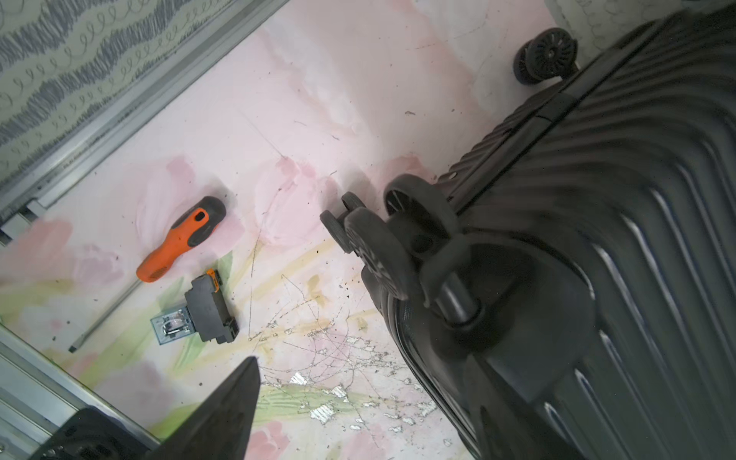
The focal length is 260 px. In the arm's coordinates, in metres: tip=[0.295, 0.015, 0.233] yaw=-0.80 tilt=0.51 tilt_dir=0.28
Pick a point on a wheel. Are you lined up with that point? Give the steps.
Wheel: pixel (384, 256)
Where the gripper would land: (316, 266)
Error right in the image: about 0.016 m
Error up in the image: about 0.037 m
Image right, in the arm's axes = (cos(yaw), sin(yaw)) = (cos(-0.80), sin(-0.80)) = (0.697, -0.717)
Image up, in the arm's axes = (-sin(yaw), cos(yaw)) = (0.717, 0.697)
Move = error right * image right + error up * image up = 0.016 * (0.697, -0.717) + 0.037 * (0.717, 0.697) = (0.038, 0.014) m
Goal = tip + move = (0.295, 0.015) + (0.038, 0.014) = (0.333, 0.029) m
Length of the move = sqrt(0.038^2 + 0.014^2) = 0.040 m
Lined up (within 0.02 m)? 0.040 >= 0.02, so no
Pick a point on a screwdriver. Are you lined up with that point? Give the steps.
Screwdriver: pixel (195, 225)
Where the gripper would land: (316, 266)
Error right in the image: about -0.117 m
Error up in the image: about 0.047 m
Image right, in the arm's axes = (cos(yaw), sin(yaw)) = (cos(-0.80), sin(-0.80)) = (0.697, -0.717)
Image up, in the arm's axes = (-sin(yaw), cos(yaw)) = (0.717, 0.697)
Move = error right * image right + error up * image up = -0.117 * (0.697, -0.717) + 0.047 * (0.717, 0.697) = (-0.048, 0.117) m
Goal = tip + move = (0.295, 0.015) + (-0.048, 0.117) = (0.247, 0.132) m
Length of the move = sqrt((-0.048)^2 + 0.117^2) = 0.126 m
Lined up (within 0.02 m)? 0.126 >= 0.02, so no
